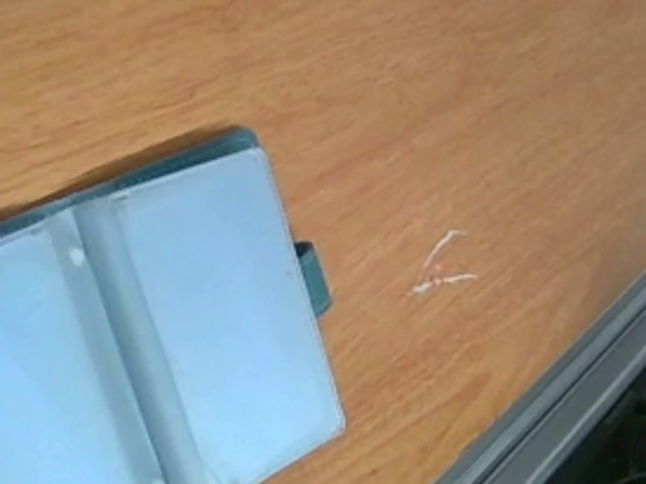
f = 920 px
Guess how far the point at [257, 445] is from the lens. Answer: 274 mm, roughly.
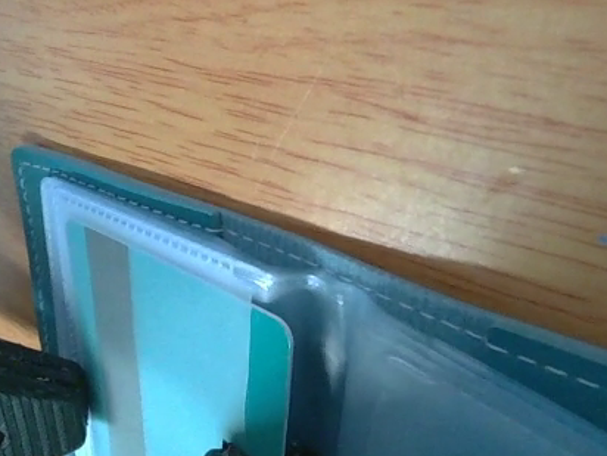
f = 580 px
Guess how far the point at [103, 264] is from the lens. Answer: 101 mm, roughly.
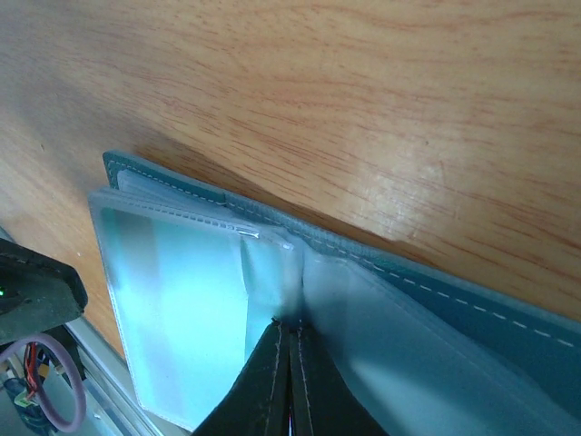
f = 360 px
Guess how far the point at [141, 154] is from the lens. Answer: 119 mm, roughly.
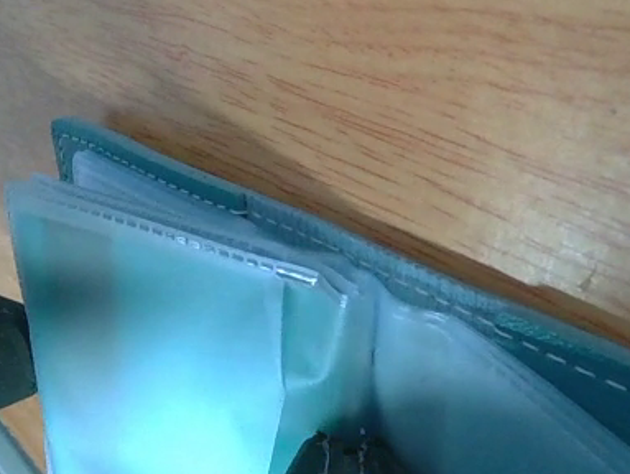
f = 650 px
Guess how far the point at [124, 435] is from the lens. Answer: 111 mm, roughly.
